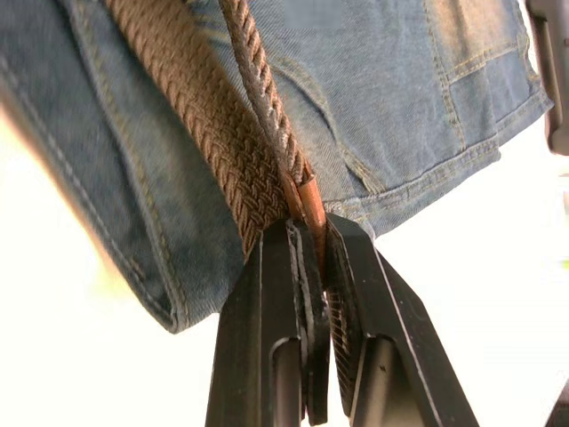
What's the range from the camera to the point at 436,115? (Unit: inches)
10.3 inches
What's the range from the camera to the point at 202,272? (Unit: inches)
5.1 inches
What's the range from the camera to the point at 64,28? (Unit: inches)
4.3 inches
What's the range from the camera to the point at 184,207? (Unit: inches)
5.0 inches
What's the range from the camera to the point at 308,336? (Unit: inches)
2.4 inches
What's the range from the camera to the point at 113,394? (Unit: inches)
4.6 inches
